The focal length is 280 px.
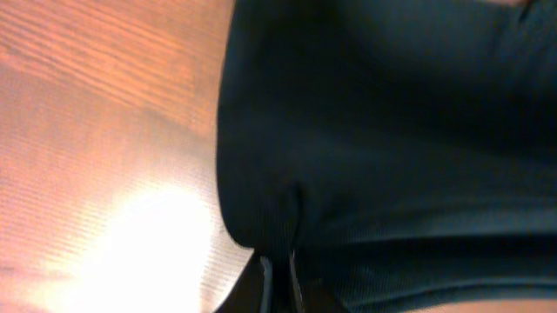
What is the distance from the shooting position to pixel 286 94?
1.022ft

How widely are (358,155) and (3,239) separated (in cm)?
37.3

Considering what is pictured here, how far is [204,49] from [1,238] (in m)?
0.277

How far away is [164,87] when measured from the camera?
11.59 inches

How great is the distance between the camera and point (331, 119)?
0.316 meters

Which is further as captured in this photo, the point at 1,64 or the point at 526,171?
the point at 526,171

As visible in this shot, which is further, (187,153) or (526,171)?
(526,171)

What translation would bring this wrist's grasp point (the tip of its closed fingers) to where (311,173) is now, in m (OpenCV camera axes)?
(0.035, -0.015, 0.223)

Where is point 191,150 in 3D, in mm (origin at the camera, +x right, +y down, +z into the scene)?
(-96, -7, 305)

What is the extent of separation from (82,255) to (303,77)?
30.1 cm

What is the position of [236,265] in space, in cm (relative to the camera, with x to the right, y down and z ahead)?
(-5.2, 12.6, 32.6)

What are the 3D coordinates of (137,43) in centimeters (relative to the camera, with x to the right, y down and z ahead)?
(-14.6, -11.5, 28.6)

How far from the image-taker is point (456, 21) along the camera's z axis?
0.321m

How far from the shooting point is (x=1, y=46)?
0.264 metres

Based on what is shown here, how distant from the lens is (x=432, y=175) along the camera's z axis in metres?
0.328

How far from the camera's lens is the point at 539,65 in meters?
0.335

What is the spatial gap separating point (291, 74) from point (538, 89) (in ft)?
0.986

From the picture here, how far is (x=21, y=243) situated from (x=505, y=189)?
0.534 metres

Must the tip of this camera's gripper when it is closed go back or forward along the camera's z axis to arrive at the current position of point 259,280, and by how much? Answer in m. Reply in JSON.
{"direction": "back", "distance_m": 0.027}

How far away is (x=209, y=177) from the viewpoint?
1.022ft

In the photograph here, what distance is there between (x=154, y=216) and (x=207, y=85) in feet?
0.500

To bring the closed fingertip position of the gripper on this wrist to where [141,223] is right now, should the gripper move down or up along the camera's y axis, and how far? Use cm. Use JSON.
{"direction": "down", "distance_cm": 3.8}

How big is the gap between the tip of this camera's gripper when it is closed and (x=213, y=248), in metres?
0.246

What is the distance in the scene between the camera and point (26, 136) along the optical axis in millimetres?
273

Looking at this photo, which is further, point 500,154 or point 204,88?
point 500,154
